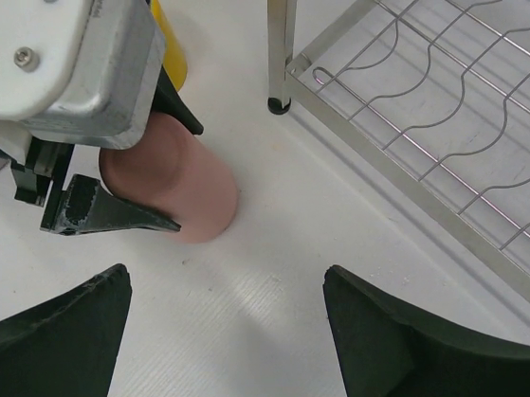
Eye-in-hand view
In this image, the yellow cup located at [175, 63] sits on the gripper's left.
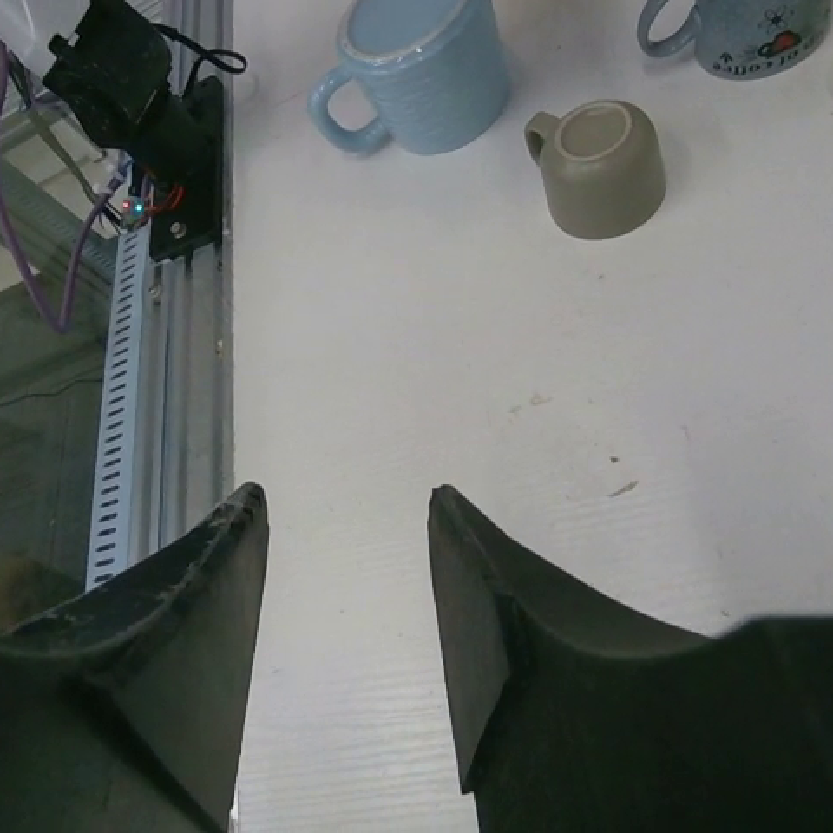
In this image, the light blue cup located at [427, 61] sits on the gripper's right.
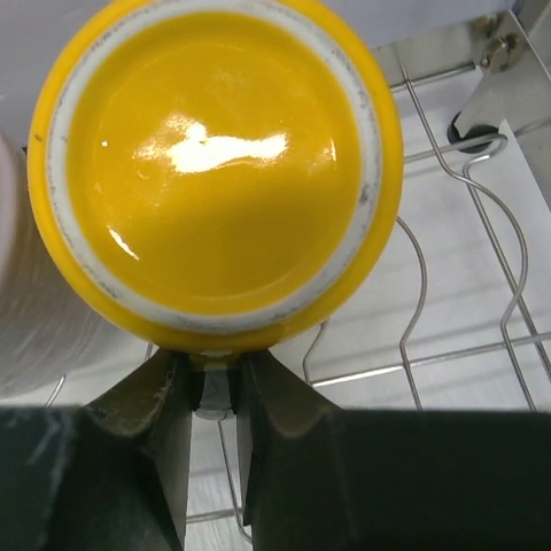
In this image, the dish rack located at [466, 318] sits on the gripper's right.
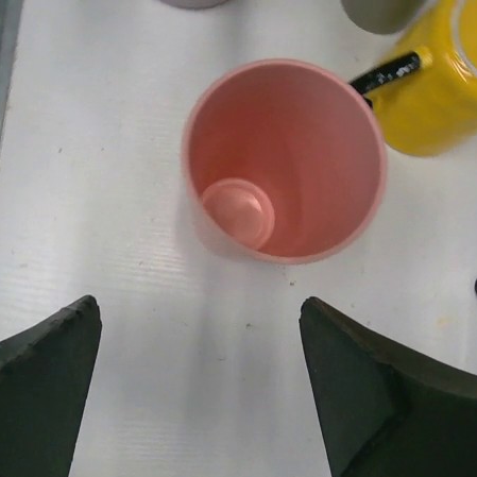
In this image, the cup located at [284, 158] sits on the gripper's right.
